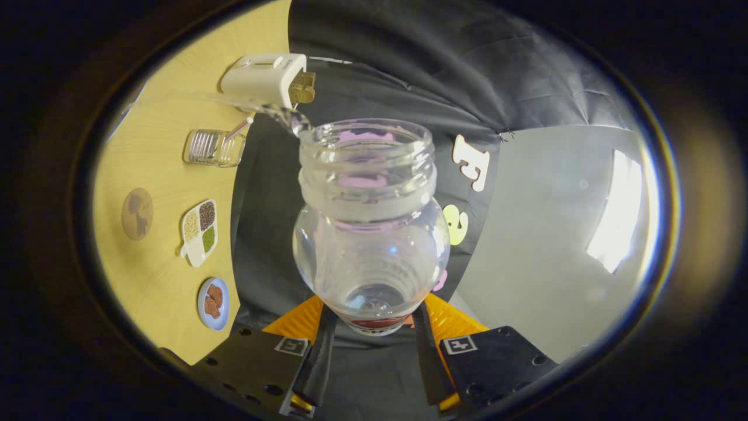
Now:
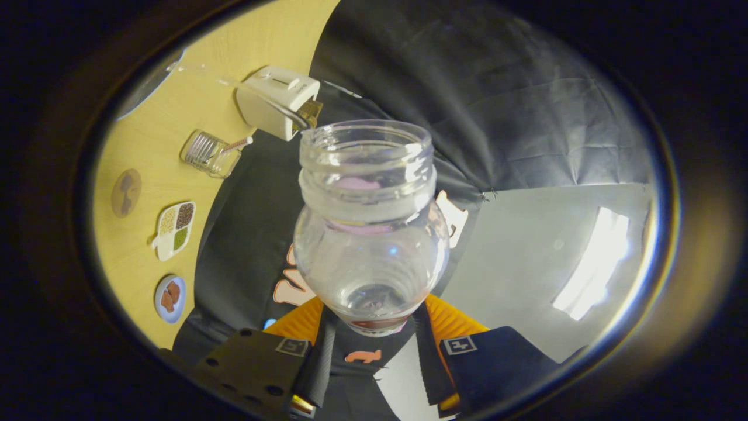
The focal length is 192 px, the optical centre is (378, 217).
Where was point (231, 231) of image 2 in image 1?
[258, 217]
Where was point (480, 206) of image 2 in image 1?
[499, 147]
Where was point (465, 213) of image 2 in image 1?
[486, 154]
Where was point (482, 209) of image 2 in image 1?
[502, 149]
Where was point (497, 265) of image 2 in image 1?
[527, 209]
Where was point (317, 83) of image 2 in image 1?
[302, 56]
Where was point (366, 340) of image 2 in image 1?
hidden
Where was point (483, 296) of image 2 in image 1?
[518, 242]
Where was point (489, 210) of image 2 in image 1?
[509, 151]
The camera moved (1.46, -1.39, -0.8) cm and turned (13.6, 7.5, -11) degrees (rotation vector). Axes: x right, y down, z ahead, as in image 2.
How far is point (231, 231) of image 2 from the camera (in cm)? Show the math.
Same point in image 1: (258, 217)
Lens distortion: too large to triangulate
Estimated depth ≈ 58.0 cm
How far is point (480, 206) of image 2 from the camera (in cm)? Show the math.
Same point in image 1: (499, 147)
Lens distortion: too large to triangulate
Estimated depth ≈ 129.1 cm
